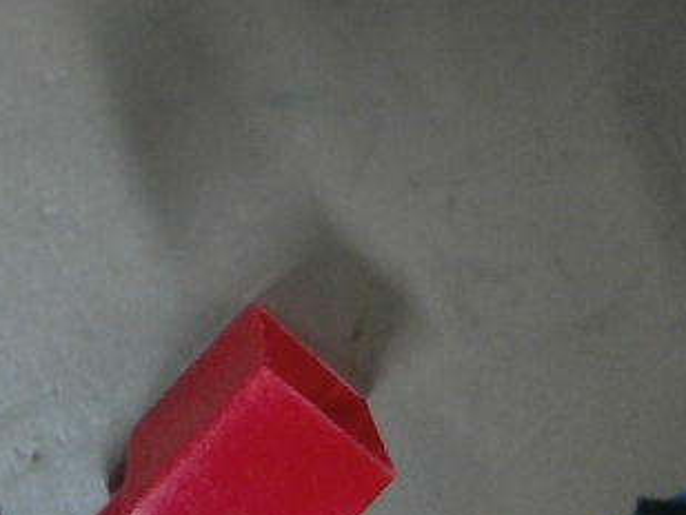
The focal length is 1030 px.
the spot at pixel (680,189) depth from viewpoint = 20.5 cm
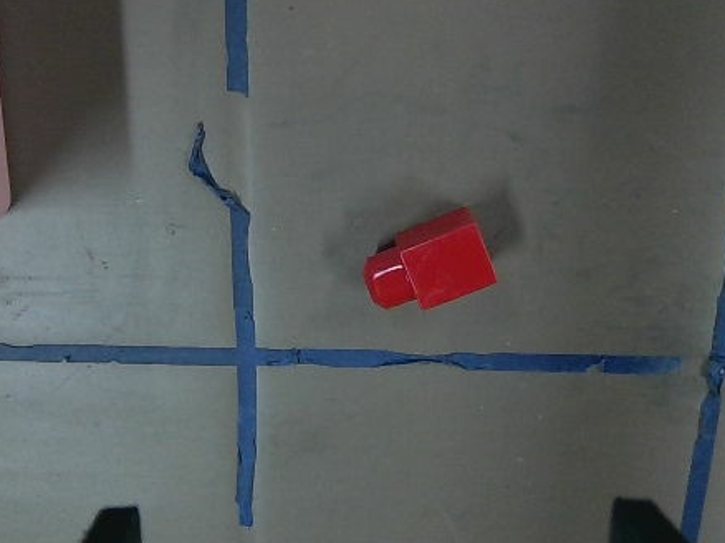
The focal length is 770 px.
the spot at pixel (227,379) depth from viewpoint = 40.0 cm
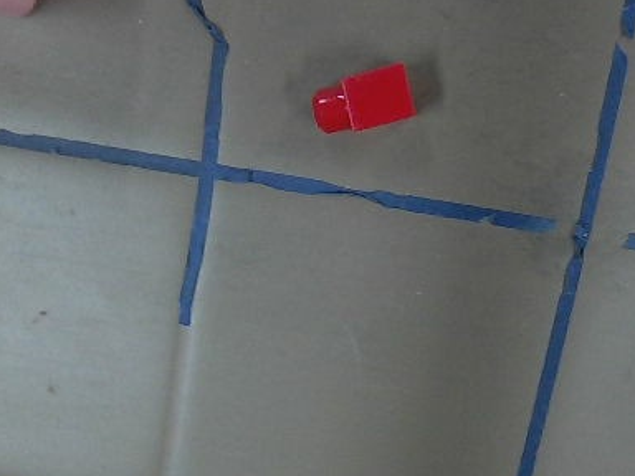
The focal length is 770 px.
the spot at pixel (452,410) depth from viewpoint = 49.7 cm
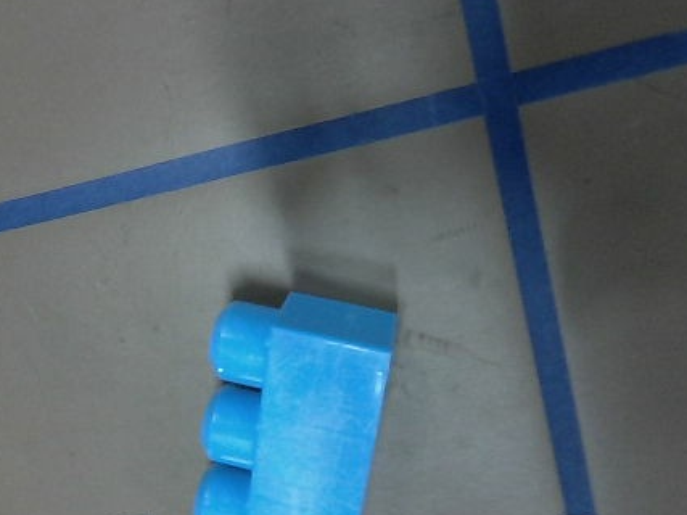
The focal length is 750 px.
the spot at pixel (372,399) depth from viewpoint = 22.6 cm
